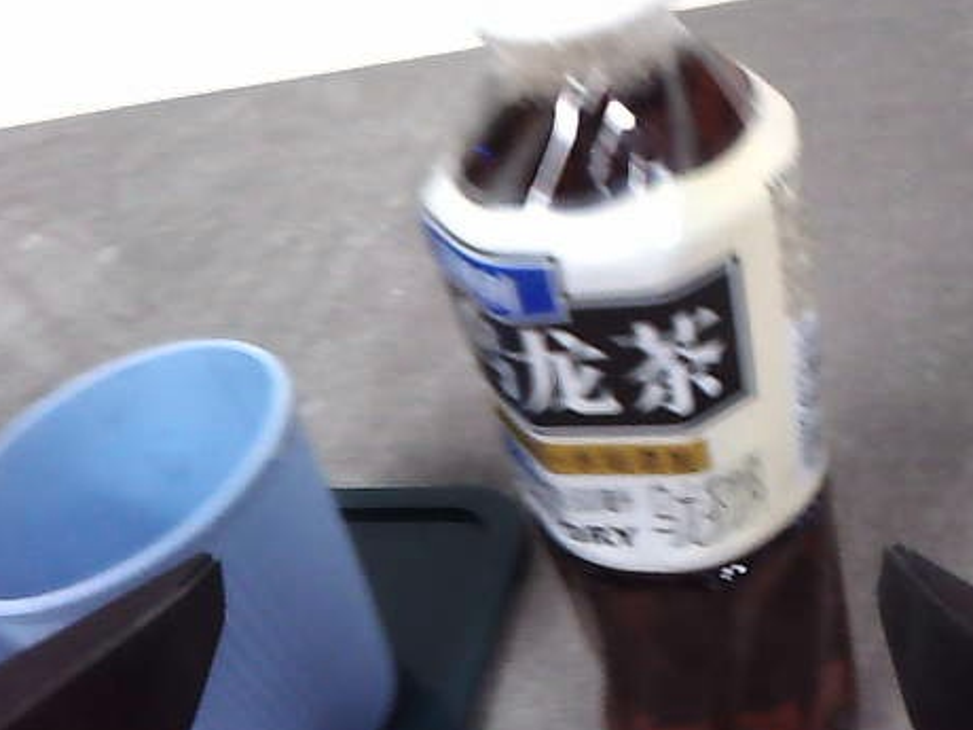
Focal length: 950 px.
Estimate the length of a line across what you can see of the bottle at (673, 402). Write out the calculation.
True size ≈ 5.0 cm
Endpoints: (500, 421), (816, 387)
Apparent size = √((816 − 500)² + (421 − 387)²) = 318 px
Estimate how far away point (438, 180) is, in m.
0.142
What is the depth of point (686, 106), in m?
0.126
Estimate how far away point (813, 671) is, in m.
0.186
